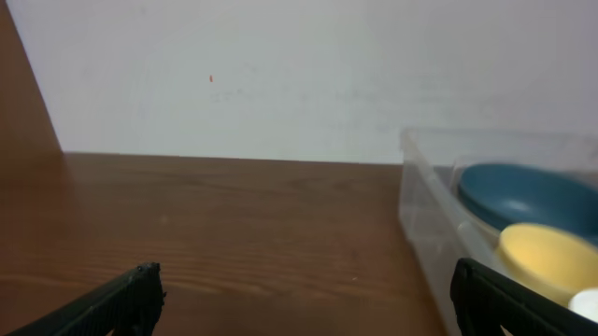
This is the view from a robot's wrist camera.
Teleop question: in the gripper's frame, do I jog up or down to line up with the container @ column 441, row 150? down
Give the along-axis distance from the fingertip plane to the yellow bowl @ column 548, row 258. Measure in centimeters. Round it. 12 cm
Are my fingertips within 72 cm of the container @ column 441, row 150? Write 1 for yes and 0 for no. 1
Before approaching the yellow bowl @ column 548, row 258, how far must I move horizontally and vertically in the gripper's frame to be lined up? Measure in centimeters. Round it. right by 20 cm and down by 10 cm
